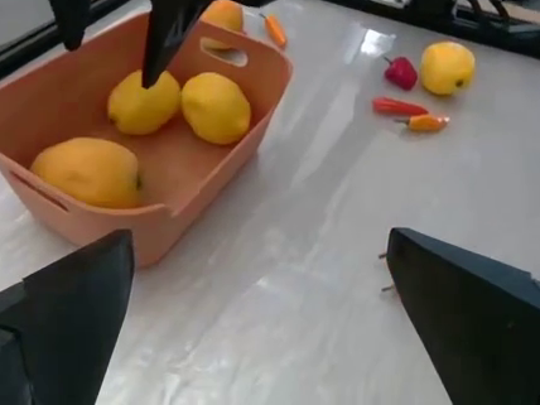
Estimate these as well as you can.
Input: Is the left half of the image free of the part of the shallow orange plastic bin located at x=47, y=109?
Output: No
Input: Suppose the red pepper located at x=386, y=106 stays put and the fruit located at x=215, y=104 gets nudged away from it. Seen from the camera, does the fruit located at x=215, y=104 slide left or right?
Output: Left
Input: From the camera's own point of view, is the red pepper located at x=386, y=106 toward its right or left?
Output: Right
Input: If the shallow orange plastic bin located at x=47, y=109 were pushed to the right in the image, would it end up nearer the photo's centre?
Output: Yes
